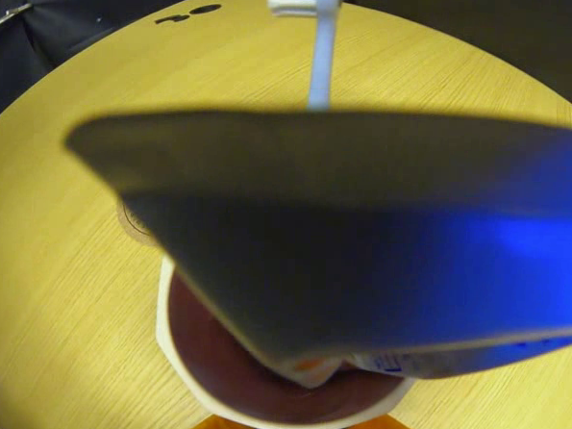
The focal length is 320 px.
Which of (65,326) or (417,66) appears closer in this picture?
(65,326)

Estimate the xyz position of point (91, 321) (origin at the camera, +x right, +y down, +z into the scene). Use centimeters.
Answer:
(-13.5, 7.8, 17.1)

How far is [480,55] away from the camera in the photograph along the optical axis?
30.4cm

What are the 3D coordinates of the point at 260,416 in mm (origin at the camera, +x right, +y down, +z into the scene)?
(-9, 72, 79)

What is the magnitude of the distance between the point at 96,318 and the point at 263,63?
0.971ft

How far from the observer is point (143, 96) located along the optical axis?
0.898 feet

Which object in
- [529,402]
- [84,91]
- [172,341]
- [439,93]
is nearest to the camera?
[172,341]

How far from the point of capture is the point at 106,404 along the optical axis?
0.471 feet

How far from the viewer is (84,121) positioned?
0.873 feet

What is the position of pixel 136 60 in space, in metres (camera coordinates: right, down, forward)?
(-0.187, -0.233, 0.318)

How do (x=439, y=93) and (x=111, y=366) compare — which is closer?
(x=111, y=366)

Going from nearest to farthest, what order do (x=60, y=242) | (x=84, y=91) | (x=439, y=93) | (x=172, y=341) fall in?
1. (x=172, y=341)
2. (x=60, y=242)
3. (x=439, y=93)
4. (x=84, y=91)

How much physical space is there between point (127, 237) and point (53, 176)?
0.132m

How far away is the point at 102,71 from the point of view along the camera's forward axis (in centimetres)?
31.7

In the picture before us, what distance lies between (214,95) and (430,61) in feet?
0.782

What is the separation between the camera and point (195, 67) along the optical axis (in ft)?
0.954

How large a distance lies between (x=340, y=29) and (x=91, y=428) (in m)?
0.513

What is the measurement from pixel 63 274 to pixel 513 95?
1.590 ft

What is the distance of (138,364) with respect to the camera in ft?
0.518

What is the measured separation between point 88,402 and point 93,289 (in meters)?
0.094

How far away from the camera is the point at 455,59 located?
29.2 cm

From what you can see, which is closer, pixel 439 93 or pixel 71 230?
pixel 71 230

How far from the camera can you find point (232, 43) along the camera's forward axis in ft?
1.024
